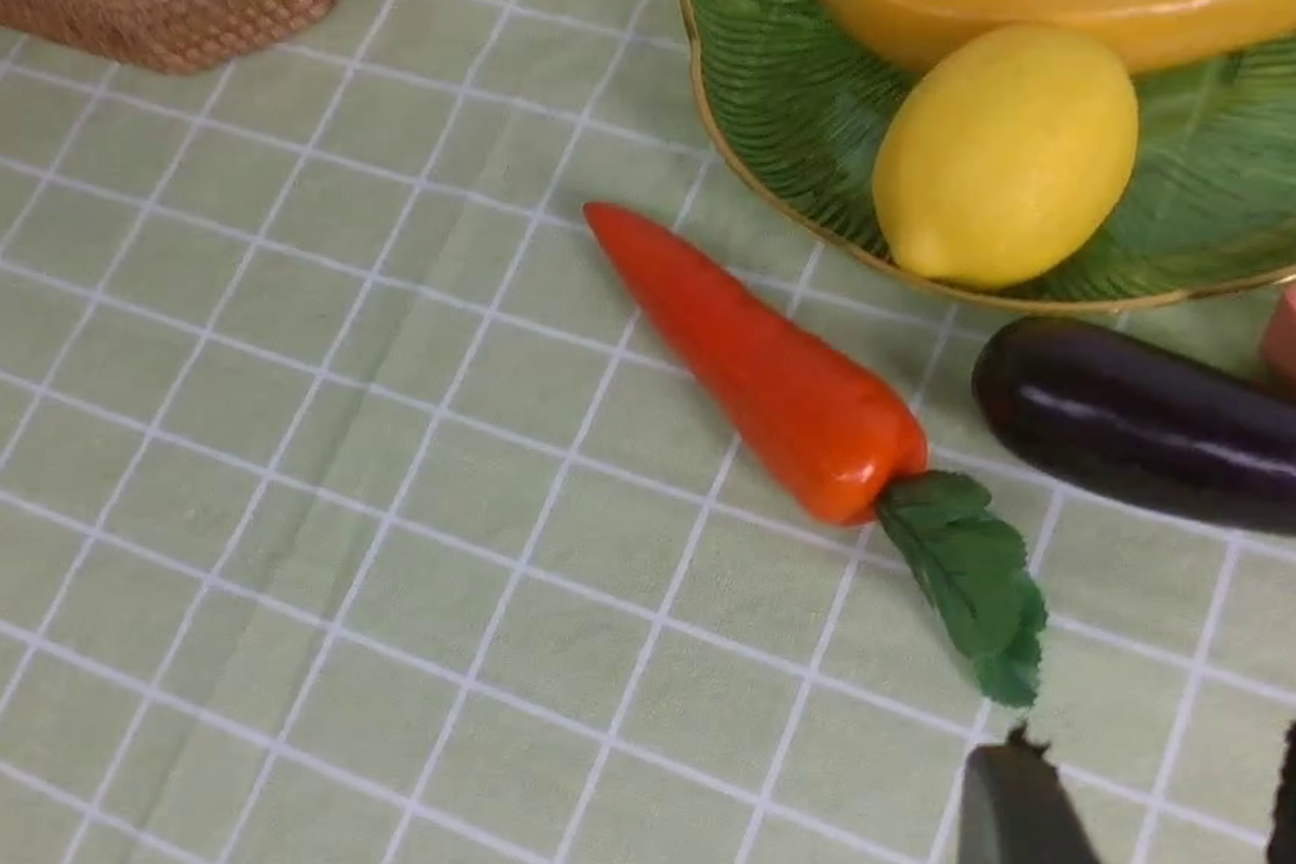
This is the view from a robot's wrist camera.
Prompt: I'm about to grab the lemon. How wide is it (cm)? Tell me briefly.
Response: For the lemon, the width is 6.8cm.

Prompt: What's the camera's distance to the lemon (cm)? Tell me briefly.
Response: The image puts the lemon at a depth of 37.6cm.

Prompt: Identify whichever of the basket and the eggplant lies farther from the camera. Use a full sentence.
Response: Out of the basket and the eggplant, the one further from the camera is the basket.

